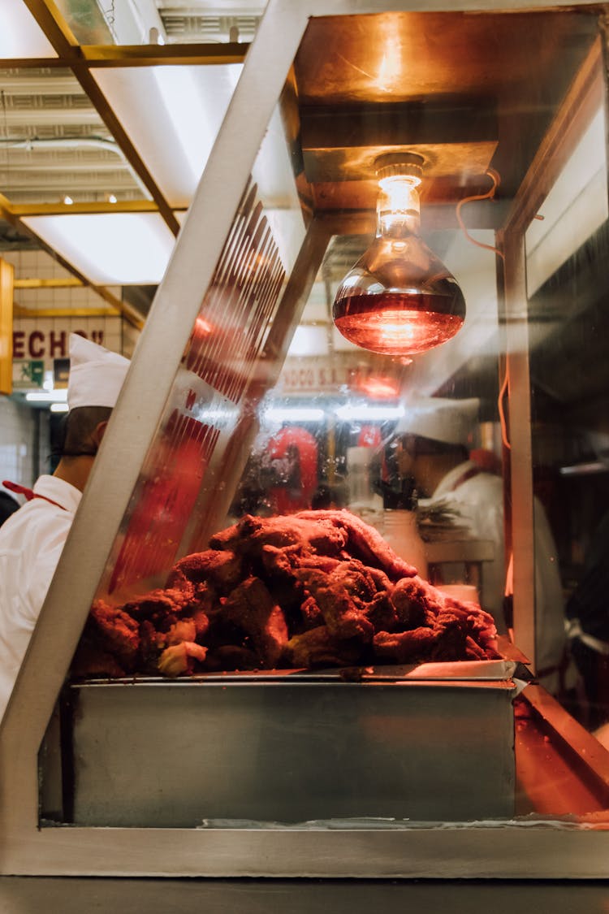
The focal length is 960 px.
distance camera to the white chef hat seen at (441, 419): 2.795 metres
